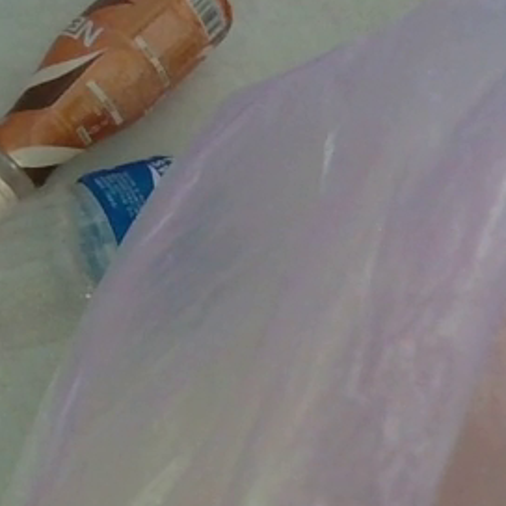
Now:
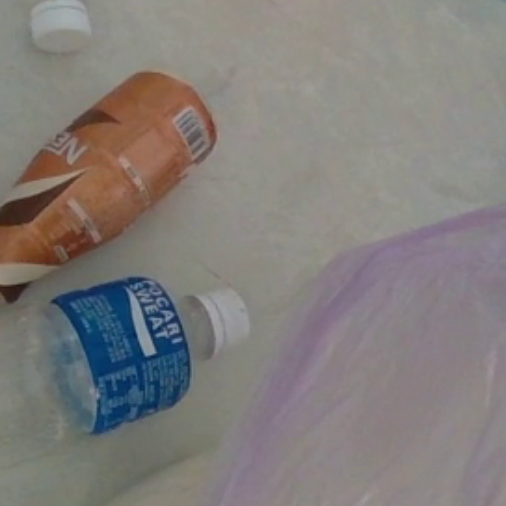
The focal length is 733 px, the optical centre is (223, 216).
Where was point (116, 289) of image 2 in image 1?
[139, 167]
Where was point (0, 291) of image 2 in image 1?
[28, 174]
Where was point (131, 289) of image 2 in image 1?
[153, 166]
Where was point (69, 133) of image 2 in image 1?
[85, 16]
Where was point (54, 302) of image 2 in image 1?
[80, 181]
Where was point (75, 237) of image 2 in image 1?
[96, 119]
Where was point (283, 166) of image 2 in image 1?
[302, 50]
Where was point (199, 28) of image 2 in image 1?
out of view
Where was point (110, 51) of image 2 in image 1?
out of view
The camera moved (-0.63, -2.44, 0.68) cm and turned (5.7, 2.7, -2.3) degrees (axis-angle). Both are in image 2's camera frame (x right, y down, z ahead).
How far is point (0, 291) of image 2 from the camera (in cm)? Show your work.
Same point in image 1: (28, 174)
Lens distortion: small
Without the rotation = (28, 174) rotated by (-5.7, -2.7, 2.3) degrees = (-9, 238)
Shift in y = 238 - 291 = -53 px
Pixels from centre = 238 - 216 = 22 px
Depth = (focal length · move down - pixels from centre · move ahead) / shift = (733 · (-2.44) - 22 · 0.68) / (-53) = (-1788.52 - 14.96) / (-53) = -1803.48 / (-53) = 34.0 cm
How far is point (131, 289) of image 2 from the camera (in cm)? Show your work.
Same point in image 1: (153, 166)
Lens distortion: small
Without the rotation = (153, 166) rotated by (-5.7, -2.7, 2.3) degrees = (119, 235)
Shift in y = 235 - 289 = -54 px
Pixels from centre = 235 - 216 = 19 px
Depth = (focal length · move down - pixels from centre · move ahead) / shift = (733 · (-2.44) - 19 · 0.68) / (-54) = (-1788.52 - 12.92) / (-54) = -1801.44 / (-54) = 33.4 cm
